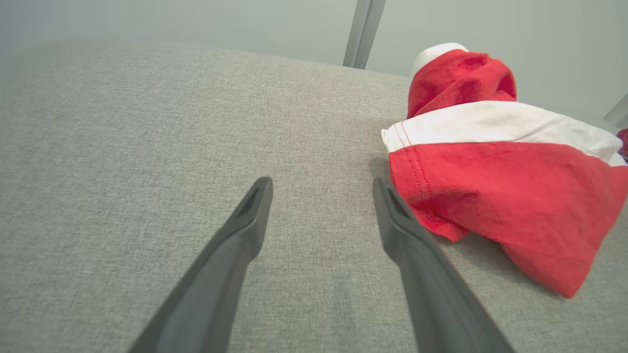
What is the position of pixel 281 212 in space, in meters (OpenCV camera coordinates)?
(-0.021, 0.024, 0.167)

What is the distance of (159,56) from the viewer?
0.982ft

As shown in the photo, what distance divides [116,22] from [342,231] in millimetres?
779

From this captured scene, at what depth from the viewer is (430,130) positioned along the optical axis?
175 mm

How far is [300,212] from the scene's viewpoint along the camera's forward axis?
170 mm

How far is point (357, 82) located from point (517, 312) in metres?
0.285

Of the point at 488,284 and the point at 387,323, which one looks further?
the point at 488,284

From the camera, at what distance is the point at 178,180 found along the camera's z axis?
0.558 feet

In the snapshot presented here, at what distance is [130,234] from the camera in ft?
0.462

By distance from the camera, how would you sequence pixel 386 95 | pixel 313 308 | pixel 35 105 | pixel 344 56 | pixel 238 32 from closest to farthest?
pixel 313 308 < pixel 35 105 < pixel 386 95 < pixel 238 32 < pixel 344 56

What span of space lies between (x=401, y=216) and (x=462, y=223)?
0.346ft

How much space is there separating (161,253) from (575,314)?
0.261 metres

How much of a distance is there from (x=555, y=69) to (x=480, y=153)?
0.916 meters

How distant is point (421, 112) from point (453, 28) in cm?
63.5

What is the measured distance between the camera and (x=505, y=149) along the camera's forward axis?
16.5 cm

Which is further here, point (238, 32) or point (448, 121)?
point (238, 32)

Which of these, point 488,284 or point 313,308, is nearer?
point 313,308

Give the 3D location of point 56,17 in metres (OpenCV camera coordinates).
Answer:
(-0.631, -0.391, 0.562)

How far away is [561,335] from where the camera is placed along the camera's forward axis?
0.474ft

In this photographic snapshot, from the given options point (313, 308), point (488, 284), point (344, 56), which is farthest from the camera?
point (344, 56)

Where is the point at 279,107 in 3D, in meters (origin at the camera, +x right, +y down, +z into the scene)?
(-0.035, -0.070, 0.251)

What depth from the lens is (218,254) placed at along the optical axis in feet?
0.232

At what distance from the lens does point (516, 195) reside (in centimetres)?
15.3
